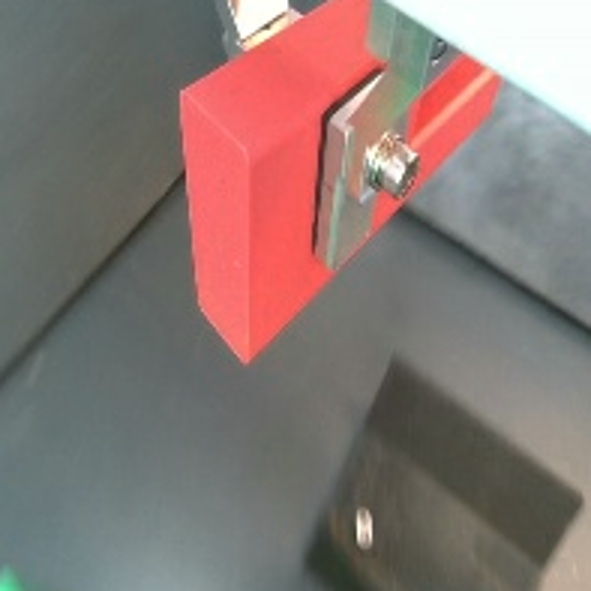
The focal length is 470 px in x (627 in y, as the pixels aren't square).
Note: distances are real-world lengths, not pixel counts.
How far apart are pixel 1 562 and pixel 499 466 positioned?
0.29 metres

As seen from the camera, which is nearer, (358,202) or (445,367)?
(358,202)

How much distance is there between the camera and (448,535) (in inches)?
11.05

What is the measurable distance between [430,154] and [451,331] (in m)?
0.19

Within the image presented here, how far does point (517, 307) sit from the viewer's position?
368mm

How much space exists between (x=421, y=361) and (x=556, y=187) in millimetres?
143

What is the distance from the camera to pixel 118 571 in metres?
0.26

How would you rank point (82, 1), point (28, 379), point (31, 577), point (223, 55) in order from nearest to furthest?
point (31, 577)
point (28, 379)
point (82, 1)
point (223, 55)

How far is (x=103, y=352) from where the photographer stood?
1.042 ft

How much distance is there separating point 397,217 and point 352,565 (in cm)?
21.7

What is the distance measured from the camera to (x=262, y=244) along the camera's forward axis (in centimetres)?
12.3

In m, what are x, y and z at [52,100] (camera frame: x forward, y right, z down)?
(0.314, -0.168, -0.101)

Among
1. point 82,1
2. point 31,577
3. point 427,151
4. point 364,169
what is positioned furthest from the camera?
point 82,1

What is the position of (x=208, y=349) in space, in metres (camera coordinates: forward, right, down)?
(0.327, -0.061, 0.028)

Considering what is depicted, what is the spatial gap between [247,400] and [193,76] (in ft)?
0.70

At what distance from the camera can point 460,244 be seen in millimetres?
383

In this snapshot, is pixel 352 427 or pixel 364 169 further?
pixel 352 427

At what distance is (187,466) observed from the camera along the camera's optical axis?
0.29m

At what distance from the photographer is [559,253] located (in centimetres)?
35.9

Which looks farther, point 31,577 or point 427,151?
point 31,577

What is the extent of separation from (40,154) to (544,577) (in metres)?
0.38

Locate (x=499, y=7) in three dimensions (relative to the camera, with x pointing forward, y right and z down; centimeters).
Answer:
(7.0, 3.0, -3.2)

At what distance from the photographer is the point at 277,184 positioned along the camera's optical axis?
0.380ft
